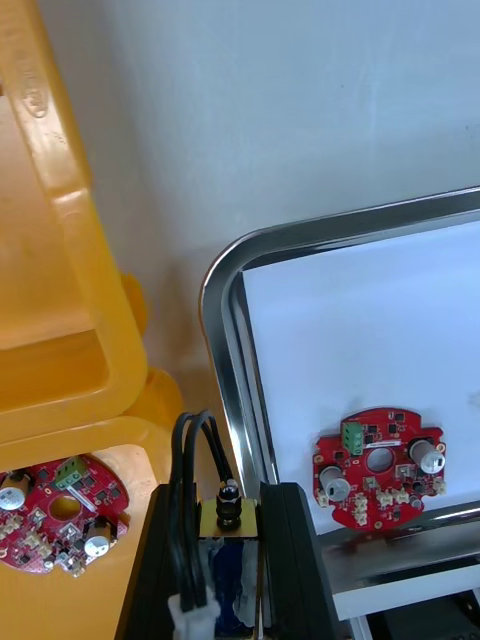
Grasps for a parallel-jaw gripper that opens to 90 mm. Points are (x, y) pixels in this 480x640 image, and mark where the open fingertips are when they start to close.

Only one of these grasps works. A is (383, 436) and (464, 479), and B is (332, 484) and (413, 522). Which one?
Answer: A

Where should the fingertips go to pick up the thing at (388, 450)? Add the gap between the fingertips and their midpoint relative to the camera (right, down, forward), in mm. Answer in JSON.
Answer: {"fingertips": [[402, 526], [412, 426]], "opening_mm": 85, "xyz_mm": [122, 116, 268]}

